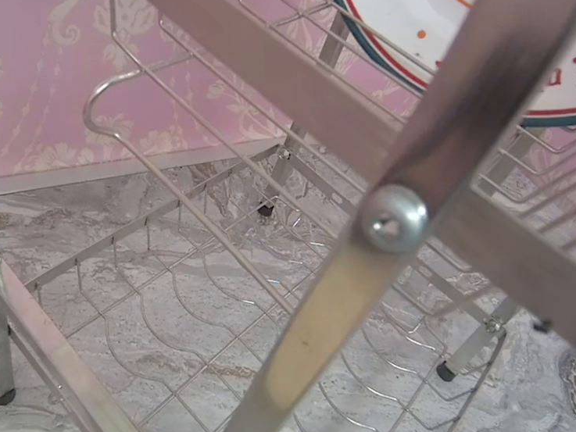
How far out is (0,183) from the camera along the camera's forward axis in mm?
474

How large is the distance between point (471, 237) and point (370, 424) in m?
0.387

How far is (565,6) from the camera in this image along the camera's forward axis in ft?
0.220

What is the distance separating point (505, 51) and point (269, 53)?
0.046m

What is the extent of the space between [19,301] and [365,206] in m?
0.213

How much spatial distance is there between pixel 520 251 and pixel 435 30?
19.1 cm

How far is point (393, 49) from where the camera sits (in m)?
0.261

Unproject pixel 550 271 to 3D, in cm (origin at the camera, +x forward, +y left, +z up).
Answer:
(9.0, -4.0, -0.8)

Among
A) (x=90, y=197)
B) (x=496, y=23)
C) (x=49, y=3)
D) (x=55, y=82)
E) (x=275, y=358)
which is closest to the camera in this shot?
(x=496, y=23)

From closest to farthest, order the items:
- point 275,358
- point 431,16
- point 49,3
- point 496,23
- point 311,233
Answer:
point 496,23
point 275,358
point 431,16
point 49,3
point 311,233

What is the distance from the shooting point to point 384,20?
0.858 feet

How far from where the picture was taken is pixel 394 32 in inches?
10.27

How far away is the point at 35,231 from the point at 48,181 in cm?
6.5

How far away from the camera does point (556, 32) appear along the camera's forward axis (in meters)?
0.069

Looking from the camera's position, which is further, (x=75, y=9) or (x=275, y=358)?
(x=75, y=9)

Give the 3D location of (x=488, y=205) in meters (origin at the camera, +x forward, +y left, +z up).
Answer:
(0.090, -0.031, 0.001)

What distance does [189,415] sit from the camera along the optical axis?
0.391 metres

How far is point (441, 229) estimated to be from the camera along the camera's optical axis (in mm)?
96

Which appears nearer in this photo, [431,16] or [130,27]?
[431,16]

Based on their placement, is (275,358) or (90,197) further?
(90,197)

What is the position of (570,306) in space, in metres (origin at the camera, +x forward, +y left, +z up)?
(0.090, -0.044, -0.014)

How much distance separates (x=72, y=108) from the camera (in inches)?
19.35

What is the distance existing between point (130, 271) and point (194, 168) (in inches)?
6.26
